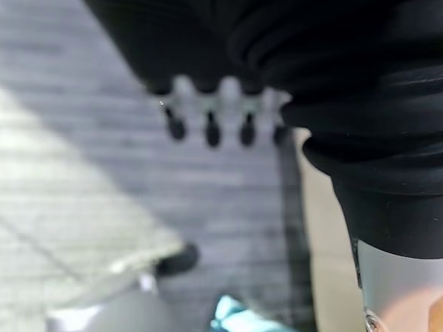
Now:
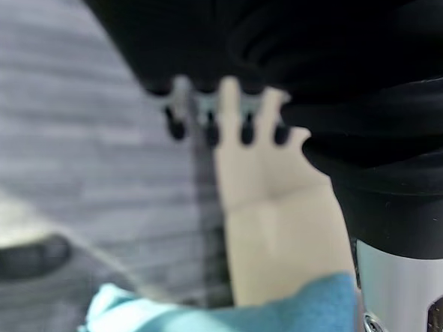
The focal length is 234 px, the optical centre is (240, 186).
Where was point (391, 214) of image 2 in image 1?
on the gripper
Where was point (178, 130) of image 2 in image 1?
on the gripper
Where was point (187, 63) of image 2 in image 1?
on the gripper
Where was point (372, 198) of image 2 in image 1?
on the gripper
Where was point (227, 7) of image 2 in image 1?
on the gripper
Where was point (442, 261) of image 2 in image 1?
on the gripper
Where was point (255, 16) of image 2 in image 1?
on the gripper
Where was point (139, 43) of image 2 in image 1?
on the gripper
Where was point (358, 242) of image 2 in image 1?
on the gripper
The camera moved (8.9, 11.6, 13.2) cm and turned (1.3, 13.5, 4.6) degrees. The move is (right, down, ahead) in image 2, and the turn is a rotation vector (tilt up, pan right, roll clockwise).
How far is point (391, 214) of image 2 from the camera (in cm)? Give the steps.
In image 1: it moves with the camera, so can't triangulate
Estimated depth ≈ 7.6 cm
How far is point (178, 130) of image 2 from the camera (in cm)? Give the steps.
In image 1: it moves with the camera, so can't triangulate
Estimated depth ≈ 16.3 cm
